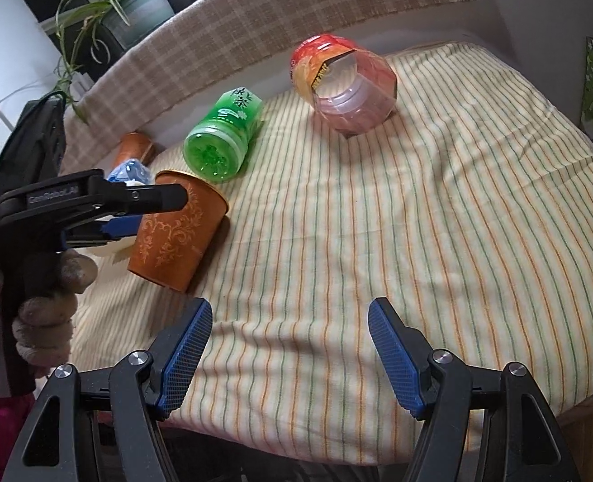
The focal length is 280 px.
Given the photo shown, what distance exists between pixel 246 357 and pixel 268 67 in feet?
1.238

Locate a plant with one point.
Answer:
[124, 4]

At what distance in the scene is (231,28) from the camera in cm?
29.4

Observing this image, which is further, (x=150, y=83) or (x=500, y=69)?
(x=150, y=83)

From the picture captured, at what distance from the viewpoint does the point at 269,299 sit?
7.01 inches

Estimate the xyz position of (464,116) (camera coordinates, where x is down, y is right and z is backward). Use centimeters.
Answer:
(-10.5, 14.6, -19.1)

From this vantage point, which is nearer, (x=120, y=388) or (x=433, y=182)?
(x=120, y=388)

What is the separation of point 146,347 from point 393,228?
0.213m

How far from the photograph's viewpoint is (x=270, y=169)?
26.6 cm

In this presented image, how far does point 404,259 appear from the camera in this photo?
154 mm

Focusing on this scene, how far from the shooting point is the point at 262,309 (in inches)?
6.95

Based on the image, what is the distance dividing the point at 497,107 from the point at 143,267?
0.327m

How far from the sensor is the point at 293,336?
151 mm

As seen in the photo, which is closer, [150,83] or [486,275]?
[486,275]

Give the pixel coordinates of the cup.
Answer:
(175, 236)

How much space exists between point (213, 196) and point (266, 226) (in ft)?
0.163

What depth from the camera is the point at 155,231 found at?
189 mm

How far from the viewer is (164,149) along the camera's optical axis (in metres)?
0.470

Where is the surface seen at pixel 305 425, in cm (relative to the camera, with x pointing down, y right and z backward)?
(9.6, 0.5, -12.3)
